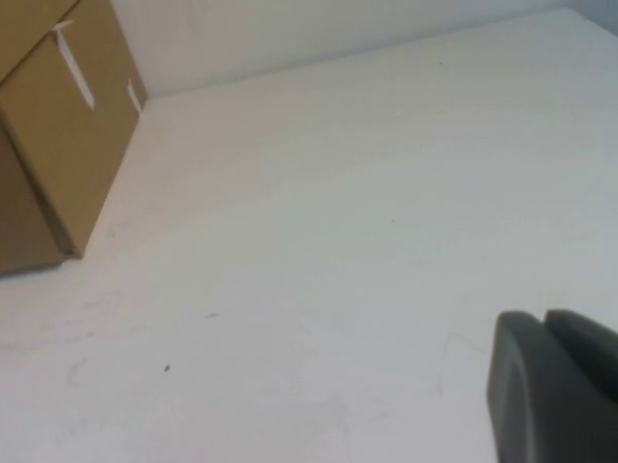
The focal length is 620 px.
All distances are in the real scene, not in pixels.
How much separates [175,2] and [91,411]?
1.660ft

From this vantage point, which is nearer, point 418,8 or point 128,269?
point 128,269

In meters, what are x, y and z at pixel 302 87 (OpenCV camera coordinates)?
(-0.008, -0.160, 0.695)

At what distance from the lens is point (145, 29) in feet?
2.348

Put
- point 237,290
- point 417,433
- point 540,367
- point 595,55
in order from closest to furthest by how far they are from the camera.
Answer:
point 540,367
point 417,433
point 237,290
point 595,55

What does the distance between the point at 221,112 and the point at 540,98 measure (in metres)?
0.322

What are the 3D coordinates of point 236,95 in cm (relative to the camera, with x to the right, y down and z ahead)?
(-8.2, -15.5, 71.4)

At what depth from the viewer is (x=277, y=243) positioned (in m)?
0.443

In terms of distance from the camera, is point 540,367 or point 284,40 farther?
point 284,40

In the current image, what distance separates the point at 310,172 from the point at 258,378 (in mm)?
230

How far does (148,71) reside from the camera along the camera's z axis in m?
0.746

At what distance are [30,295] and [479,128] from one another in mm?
375

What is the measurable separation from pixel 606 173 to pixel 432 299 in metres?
0.170

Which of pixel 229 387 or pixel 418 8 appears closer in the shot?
pixel 229 387

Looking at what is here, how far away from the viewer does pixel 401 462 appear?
10.92 inches

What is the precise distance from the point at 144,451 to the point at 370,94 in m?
0.436

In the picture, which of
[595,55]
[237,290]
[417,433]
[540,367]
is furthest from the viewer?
[595,55]

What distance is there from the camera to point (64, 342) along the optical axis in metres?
0.396

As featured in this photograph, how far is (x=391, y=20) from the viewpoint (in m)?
0.734

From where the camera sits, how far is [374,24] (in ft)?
2.410

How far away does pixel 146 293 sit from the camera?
0.423 meters

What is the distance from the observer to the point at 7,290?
461mm

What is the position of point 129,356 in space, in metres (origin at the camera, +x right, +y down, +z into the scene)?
(-0.107, 0.075, 0.372)
